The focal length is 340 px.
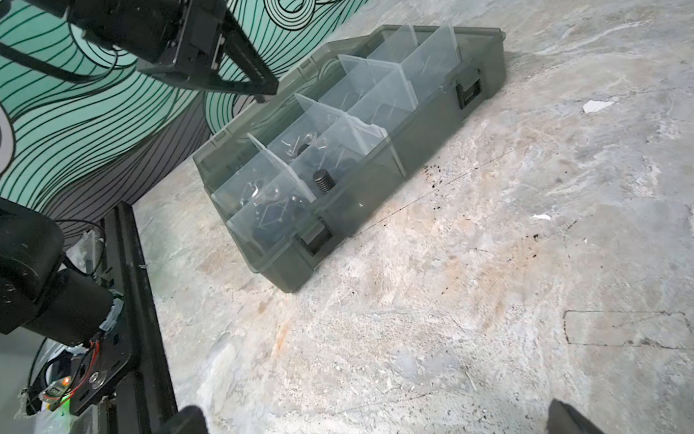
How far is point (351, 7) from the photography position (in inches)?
30.19

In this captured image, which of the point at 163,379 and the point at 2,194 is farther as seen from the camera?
the point at 2,194

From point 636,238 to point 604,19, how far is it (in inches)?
10.00

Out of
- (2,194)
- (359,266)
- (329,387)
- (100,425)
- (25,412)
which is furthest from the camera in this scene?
(2,194)

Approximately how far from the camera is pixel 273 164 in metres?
0.368

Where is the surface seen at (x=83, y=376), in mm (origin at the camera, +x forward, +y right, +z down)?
(351, -255, 146)

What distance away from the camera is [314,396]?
0.761 feet

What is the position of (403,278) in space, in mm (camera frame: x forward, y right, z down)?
(255, 44, 44)

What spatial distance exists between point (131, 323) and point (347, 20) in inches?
26.81

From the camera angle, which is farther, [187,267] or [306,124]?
[187,267]

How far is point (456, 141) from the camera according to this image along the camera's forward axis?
32.0 cm

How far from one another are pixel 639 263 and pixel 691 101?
0.446 feet

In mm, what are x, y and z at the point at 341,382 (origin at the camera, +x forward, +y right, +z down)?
(229, -2, 104)

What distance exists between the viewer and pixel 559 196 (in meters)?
0.232

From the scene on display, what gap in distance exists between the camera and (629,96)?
256 millimetres

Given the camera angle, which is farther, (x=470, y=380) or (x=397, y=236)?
(x=397, y=236)

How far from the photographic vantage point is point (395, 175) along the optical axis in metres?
0.309

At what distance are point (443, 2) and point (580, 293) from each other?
50.5cm

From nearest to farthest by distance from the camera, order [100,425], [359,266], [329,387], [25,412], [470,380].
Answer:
1. [470,380]
2. [329,387]
3. [359,266]
4. [100,425]
5. [25,412]

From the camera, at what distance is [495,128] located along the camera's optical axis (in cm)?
30.7

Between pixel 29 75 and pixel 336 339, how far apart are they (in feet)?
2.007

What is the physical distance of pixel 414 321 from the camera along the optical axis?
9.02 inches

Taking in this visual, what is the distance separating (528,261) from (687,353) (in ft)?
0.282
